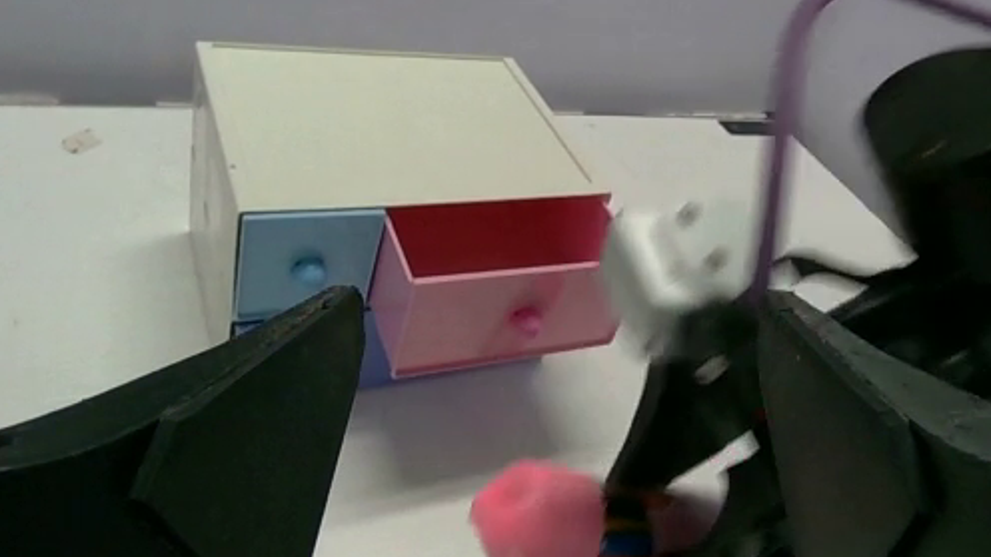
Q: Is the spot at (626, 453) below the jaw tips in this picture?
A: yep
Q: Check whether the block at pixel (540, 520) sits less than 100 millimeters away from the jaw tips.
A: nope
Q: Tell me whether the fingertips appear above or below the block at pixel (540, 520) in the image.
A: above
